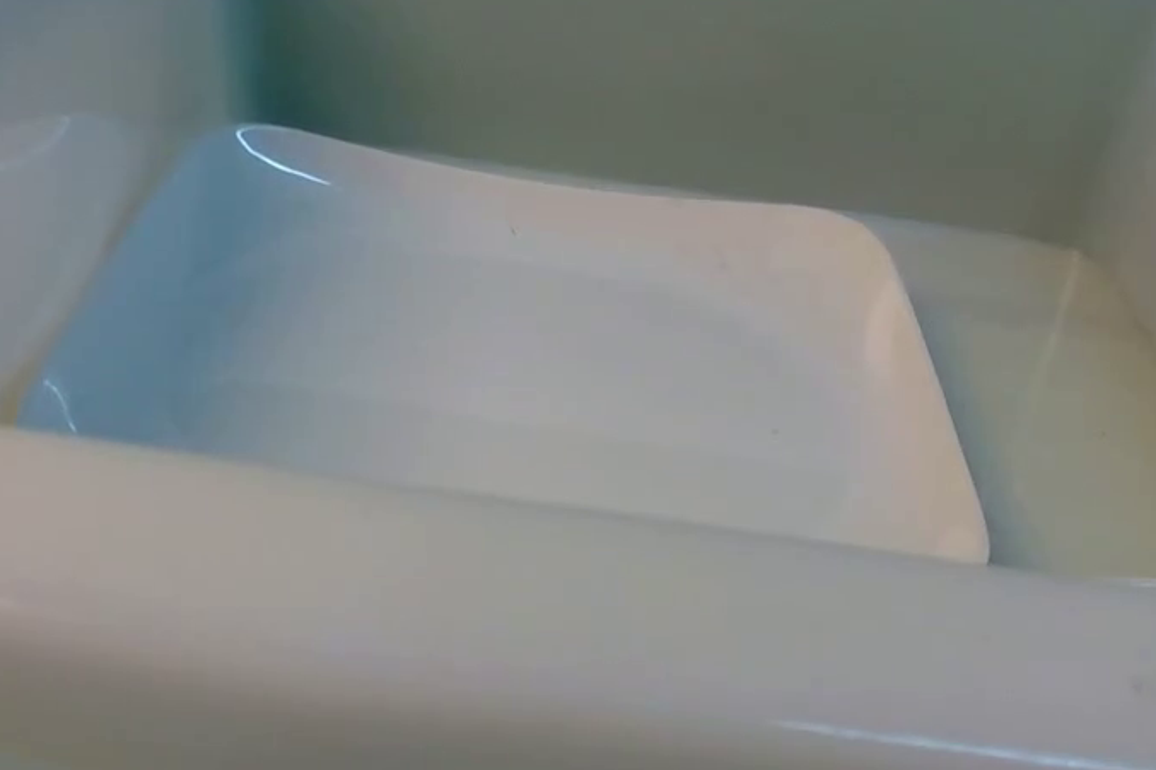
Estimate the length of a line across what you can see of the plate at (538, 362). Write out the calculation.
True span ≈ 24.9 cm
Opposite edges: (103, 272), (942, 399)
Span in pixels = sqrt((942 - 103)^2 + (399 - 272)^2) = 849 px
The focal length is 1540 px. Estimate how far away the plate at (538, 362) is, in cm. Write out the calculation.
Distance = focal length * true span / span in pixels = 1540 * 24.9 / 849 = 45.2 cm
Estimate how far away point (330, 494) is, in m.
0.141
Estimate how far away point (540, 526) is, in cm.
14.1
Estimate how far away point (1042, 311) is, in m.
0.535
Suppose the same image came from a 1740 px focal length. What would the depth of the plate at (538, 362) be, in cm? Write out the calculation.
Distance = focal length * true span / span in pixels = 1740 * 24.9 / 849 = 51.0 cm
